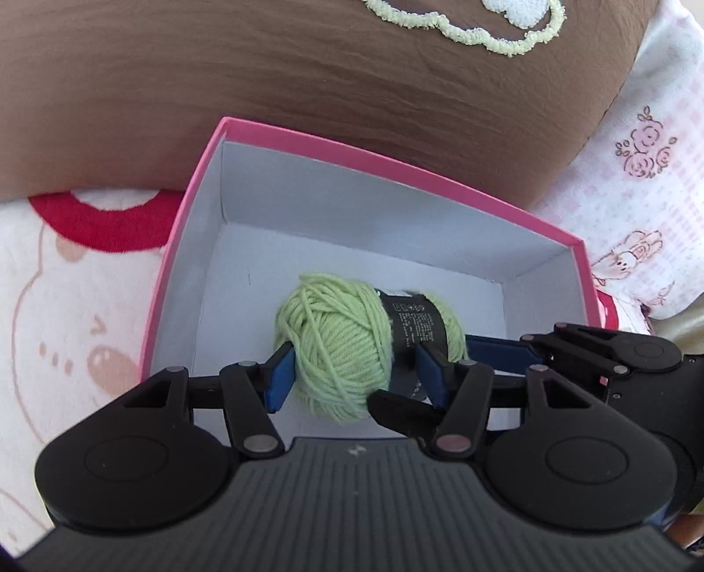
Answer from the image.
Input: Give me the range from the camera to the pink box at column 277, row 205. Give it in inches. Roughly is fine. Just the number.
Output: 9
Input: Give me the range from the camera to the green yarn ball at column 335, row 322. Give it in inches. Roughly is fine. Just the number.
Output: 5
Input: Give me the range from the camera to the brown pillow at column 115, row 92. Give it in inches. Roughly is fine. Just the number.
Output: 5
